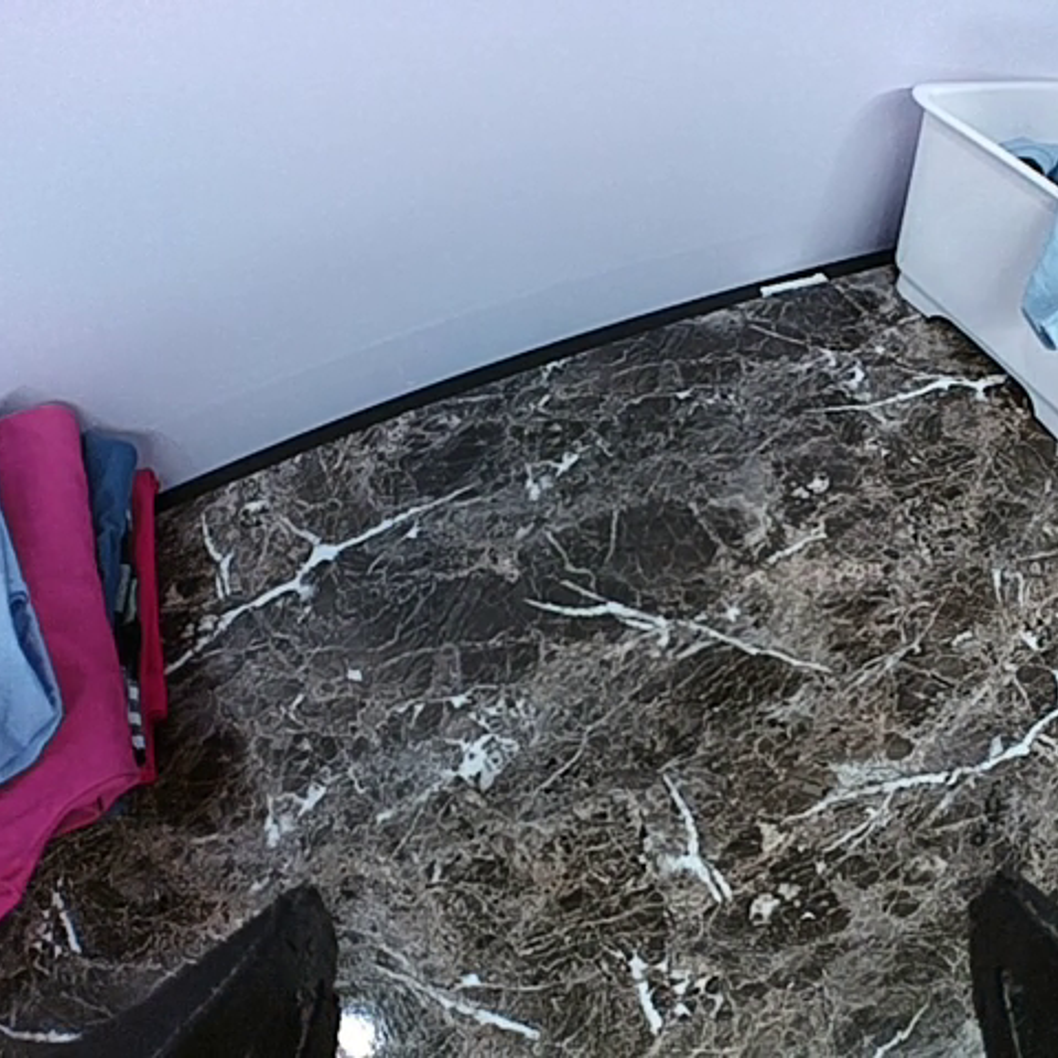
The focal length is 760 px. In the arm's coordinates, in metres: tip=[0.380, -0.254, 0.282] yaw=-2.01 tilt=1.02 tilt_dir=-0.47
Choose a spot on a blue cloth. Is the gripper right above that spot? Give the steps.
Blue cloth: at (7, 706)
Spot straight below the gripper: (623, 974)
Gap right in the picture ≈ -0.269 m
Gap up in the picture ≈ 0.068 m
Picture right, in the arm's axes = (cos(yaw), sin(yaw)) = (cos(-2.01), sin(-2.01)) = (-0.425, -0.905)
Picture up, in the arm's axes = (-sin(yaw), cos(yaw)) = (0.905, -0.425)
Move = gap right × picture right + gap up × picture up = -0.269 × (-0.425, -0.905) + 0.068 × (0.905, -0.425) = (0.176, 0.215) m
New position = tip + move = (0.380, -0.254) + (0.176, 0.215) = (0.556, -0.039) m
Distance to move = √(0.176² + 0.215²) = 0.278 m
Lined up (within 0.02 m)? 0.278 ≥ 0.02, so no
